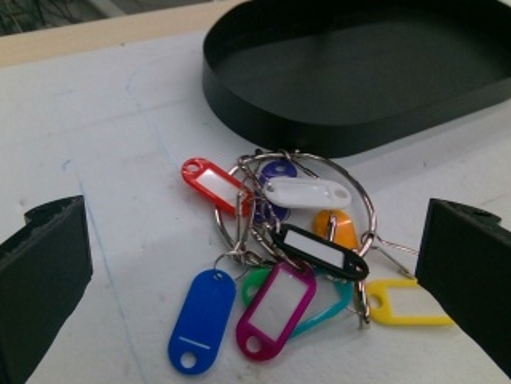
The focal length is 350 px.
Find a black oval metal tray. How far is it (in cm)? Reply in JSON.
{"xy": [337, 76], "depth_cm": 28.1}
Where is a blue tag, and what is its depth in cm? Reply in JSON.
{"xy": [197, 338], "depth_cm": 15.2}
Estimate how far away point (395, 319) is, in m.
0.164
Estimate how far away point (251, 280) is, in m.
0.165
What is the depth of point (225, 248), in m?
0.184
